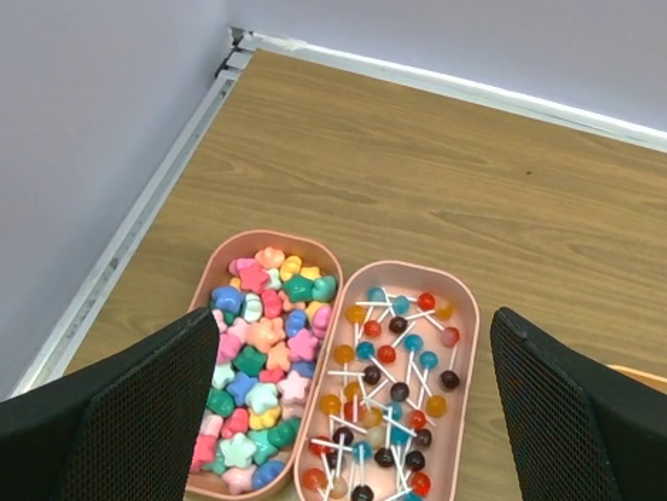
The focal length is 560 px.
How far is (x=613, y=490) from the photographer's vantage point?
72 millimetres

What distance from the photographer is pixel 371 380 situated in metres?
0.403

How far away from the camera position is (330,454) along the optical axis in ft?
1.242

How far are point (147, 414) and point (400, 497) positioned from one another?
0.996 feet

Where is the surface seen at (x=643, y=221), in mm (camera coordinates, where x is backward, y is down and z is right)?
(-488, -27, 284)

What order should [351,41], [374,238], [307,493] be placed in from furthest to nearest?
1. [351,41]
2. [374,238]
3. [307,493]

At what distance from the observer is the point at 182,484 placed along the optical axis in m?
0.127

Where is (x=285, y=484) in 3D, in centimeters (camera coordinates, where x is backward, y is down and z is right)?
(-38.0, 15.9, -3.2)

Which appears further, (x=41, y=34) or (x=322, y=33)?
(x=322, y=33)

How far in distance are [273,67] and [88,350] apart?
0.333 m

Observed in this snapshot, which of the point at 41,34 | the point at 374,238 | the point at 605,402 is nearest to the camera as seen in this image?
the point at 605,402

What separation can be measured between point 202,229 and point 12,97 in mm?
169

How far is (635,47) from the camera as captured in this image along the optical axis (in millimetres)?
486

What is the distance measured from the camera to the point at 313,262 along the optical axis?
446 mm

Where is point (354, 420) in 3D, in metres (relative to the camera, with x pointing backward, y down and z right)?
(-0.387, 0.118, 0.015)

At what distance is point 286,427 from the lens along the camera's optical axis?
381mm

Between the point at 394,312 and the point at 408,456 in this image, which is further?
the point at 394,312

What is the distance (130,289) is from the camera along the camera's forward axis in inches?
18.12

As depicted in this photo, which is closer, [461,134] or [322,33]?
[461,134]

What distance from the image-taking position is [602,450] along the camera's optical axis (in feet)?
0.249

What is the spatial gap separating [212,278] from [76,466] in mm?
350

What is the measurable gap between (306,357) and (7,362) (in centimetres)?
23.7

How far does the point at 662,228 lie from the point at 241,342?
382mm
